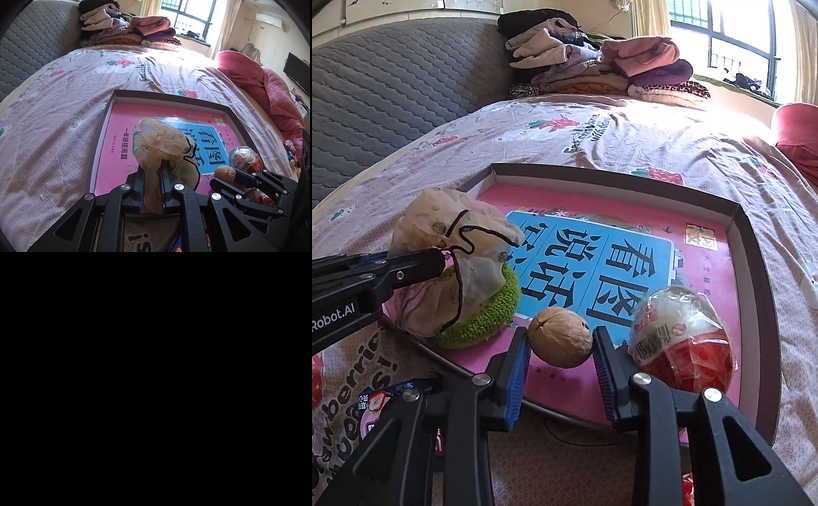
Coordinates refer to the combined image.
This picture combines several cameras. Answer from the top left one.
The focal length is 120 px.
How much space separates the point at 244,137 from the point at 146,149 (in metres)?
0.253

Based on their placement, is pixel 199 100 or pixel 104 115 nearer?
pixel 104 115

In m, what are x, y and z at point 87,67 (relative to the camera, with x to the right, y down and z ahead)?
(-0.240, -0.238, 0.344)

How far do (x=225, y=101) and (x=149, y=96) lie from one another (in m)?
0.305

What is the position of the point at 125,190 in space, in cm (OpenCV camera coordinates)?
(-1.9, 3.9, 7.5)

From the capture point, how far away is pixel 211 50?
2057 mm

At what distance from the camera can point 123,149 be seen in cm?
17.4

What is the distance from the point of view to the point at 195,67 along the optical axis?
0.545 m

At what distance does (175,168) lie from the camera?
104 mm

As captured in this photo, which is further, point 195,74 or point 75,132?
point 195,74

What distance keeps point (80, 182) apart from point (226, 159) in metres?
0.245

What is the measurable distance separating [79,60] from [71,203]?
0.561 m

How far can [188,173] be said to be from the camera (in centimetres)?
10.5

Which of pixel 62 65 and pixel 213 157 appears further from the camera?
pixel 62 65

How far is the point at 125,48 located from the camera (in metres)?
0.588

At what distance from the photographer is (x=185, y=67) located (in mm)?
506

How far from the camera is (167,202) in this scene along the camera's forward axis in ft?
0.219
